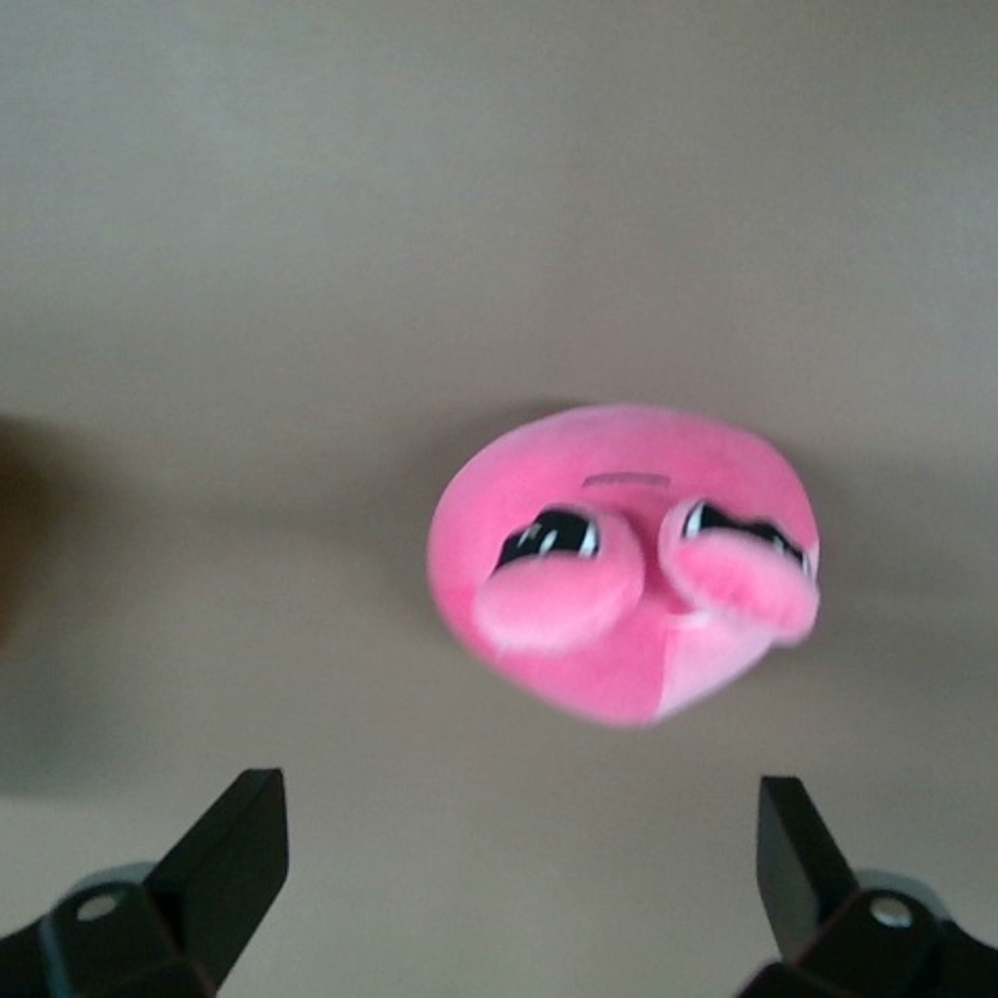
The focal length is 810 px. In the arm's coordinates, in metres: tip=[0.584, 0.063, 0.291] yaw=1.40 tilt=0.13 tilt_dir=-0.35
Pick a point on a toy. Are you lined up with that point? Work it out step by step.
Toy: at (622, 560)
Going straight down, the gripper lands at: (553, 615)
Gap right in the picture ≈ 0.023 m
Gap up in the picture ≈ 0.014 m
Picture right, in the arm's axes = (cos(yaw), sin(yaw)) = (cos(1.40), sin(1.40)) = (0.170, 0.985)
Picture up, in the arm's axes = (-sin(yaw), cos(yaw)) = (-0.985, 0.170)
Move = gap right × picture right + gap up × picture up = 0.023 × (0.170, 0.985) + 0.014 × (-0.985, 0.170) = (-0.010, 0.025) m
Target = tip + move = (0.584, 0.063) + (-0.010, 0.025) = (0.574, 0.088) m
Distance to move = √((-0.010)² + 0.025²) = 0.027 m
Lined up (within 0.02 m)? 0.027 ≥ 0.02, so no
